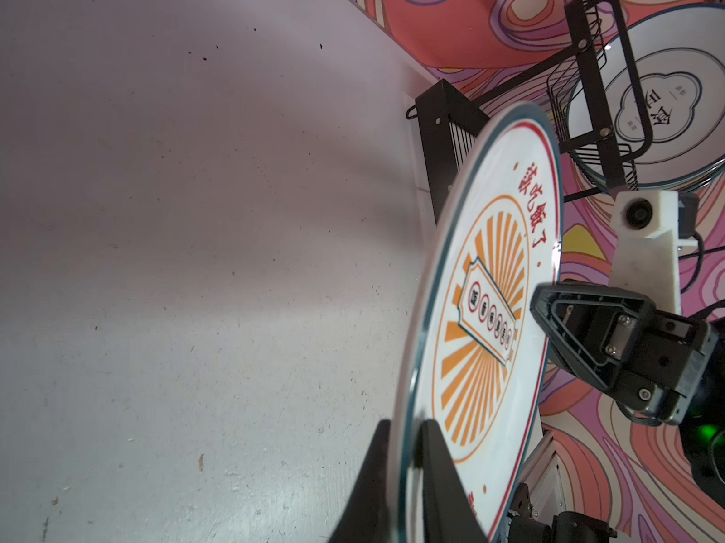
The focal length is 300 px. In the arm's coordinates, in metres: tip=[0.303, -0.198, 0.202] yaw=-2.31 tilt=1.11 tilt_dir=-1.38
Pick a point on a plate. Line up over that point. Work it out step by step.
Plate: at (476, 344)
Spot straight below the gripper: (194, 406)
Error right in the image ≈ 0.045 m
Error up in the image ≈ 0.030 m
Image right, in the arm's axes = (cos(yaw), sin(yaw)) = (cos(-2.31), sin(-2.31)) = (-0.674, -0.739)
Image up, in the arm's axes = (-sin(yaw), cos(yaw)) = (0.739, -0.674)
Move = error right × image right + error up × image up = 0.045 × (-0.674, -0.739) + 0.030 × (0.739, -0.674) = (-0.008, -0.053) m
Goal = tip + move = (0.303, -0.198) + (-0.008, -0.053) = (0.295, -0.251) m
Length of the move = √((-0.008)² + (-0.053)²) = 0.054 m
Lined up before moving (within 0.02 m)? 0.054 ≥ 0.02, so no
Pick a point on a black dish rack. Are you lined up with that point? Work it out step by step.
Black dish rack: at (576, 70)
Spot straight below the gripper: (194, 406)
Error right in the image ≈ 0.254 m
Error up in the image ≈ 0.337 m
Image right, in the arm's axes = (cos(yaw), sin(yaw)) = (cos(-2.31), sin(-2.31)) = (-0.674, -0.739)
Image up, in the arm's axes = (-sin(yaw), cos(yaw)) = (0.739, -0.674)
Move = error right × image right + error up × image up = 0.254 × (-0.674, -0.739) + 0.337 × (0.739, -0.674) = (0.078, -0.415) m
Goal = tip + move = (0.303, -0.198) + (0.078, -0.415) = (0.381, -0.613) m
Length of the move = √(0.078² + (-0.415)²) = 0.422 m
Lined up (within 0.02 m)? 0.422 ≥ 0.02, so no
